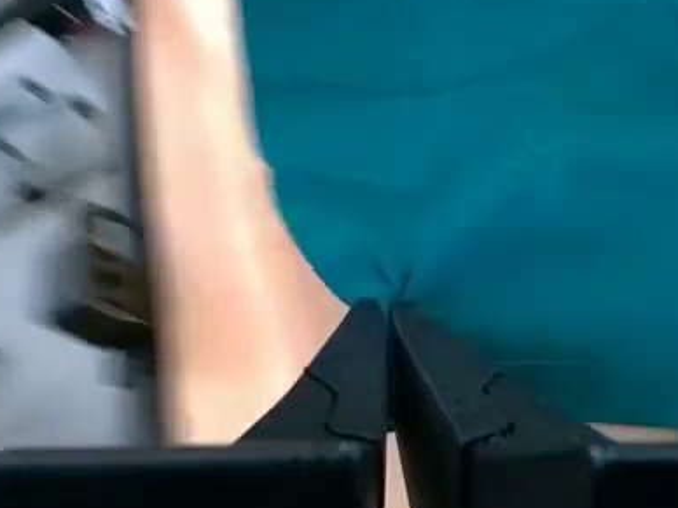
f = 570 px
camera to the point at 156,110 distance pls 16.3 inches.
Straight-line distance, the point at 165,240 to the point at 186,91? 5.2 inches.
Any idea how far the point at 434,430 is from the point at 408,407? 0.5 inches.
What's the straight distance from the point at 156,110 over to the point at 254,278? 7.4 inches.
which is nearer, the point at 434,430 or the point at 186,91 The point at 434,430.
whats closer to the camera the point at 408,407 or the point at 165,240 The point at 408,407.
I need to know if the point at 254,278 is closer than 18 inches to the camera. (Y/N) Y.
